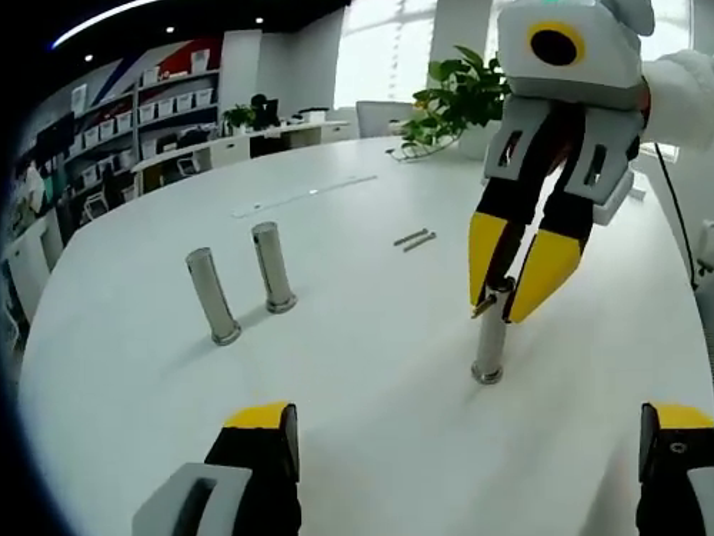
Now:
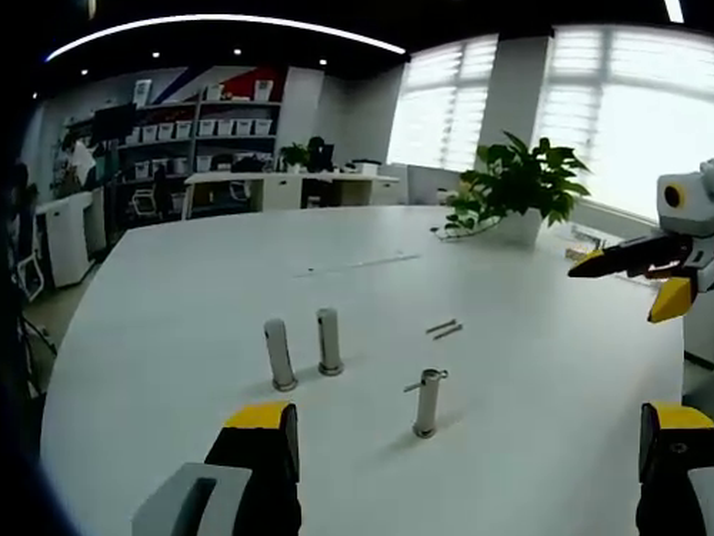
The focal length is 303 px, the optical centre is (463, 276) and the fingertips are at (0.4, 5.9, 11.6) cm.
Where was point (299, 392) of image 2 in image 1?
[244, 339]
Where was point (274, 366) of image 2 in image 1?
[208, 311]
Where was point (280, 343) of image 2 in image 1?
[210, 282]
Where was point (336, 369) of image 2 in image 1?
[286, 303]
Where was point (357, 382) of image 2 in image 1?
[314, 312]
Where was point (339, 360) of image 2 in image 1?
[289, 292]
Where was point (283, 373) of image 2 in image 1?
[221, 321]
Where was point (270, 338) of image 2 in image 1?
[195, 274]
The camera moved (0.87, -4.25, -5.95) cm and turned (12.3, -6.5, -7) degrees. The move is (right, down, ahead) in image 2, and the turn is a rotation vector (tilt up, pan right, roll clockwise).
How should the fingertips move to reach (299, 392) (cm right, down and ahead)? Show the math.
Match in image 1: (244, 339)
Lens distortion: too large to triangulate
Depth by eye ≈ 23.3 cm
Right of the camera ≈ -15.1 cm
Down from the camera ≈ 10.7 cm
Offset = (right, down, depth) − fingertips = (-15.1, 10.7, 23.3) − (0.4, 5.9, 11.6) = (-15.5, 4.8, 11.7) cm
Is that point where the fingertips would close? no
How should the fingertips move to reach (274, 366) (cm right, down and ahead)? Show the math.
Match in image 1: (208, 311)
Lens distortion: too large to triangulate
Depth by eye ≈ 22.1 cm
Right of the camera ≈ -16.7 cm
Down from the camera ≈ 8.0 cm
Offset = (right, down, depth) − fingertips = (-16.7, 8.0, 22.1) − (0.4, 5.9, 11.6) = (-17.1, 2.1, 10.5) cm
Is that point where the fingertips would close? no
